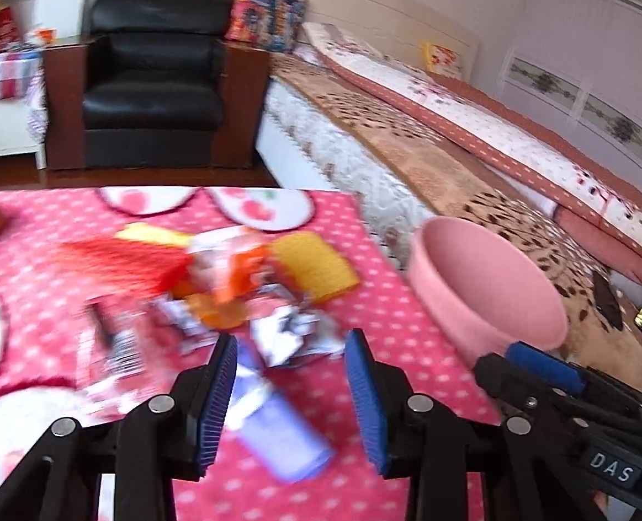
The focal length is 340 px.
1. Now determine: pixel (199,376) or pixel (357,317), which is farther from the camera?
Pixel (357,317) is the more distant one.
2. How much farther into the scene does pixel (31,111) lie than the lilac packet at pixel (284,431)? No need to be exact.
by 66 centimeters
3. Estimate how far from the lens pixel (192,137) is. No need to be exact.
Somewhere near 124 centimeters.
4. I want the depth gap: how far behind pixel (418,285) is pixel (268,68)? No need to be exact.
Looks like 84 centimeters.
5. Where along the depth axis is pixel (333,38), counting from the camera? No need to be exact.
Roughly 135 centimeters.
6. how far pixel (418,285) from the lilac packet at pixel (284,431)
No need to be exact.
~22 centimeters
